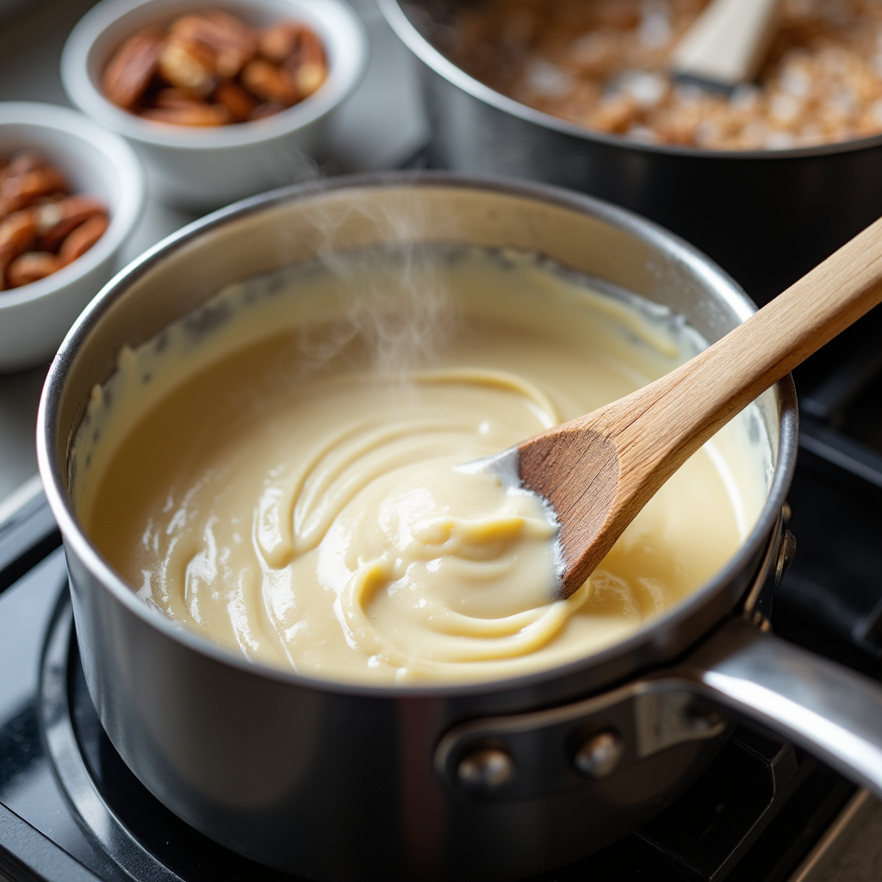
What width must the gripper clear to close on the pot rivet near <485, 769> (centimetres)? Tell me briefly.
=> Somewhere near 1.2 centimeters.
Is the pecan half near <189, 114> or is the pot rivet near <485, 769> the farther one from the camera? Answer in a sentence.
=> My answer is the pecan half.
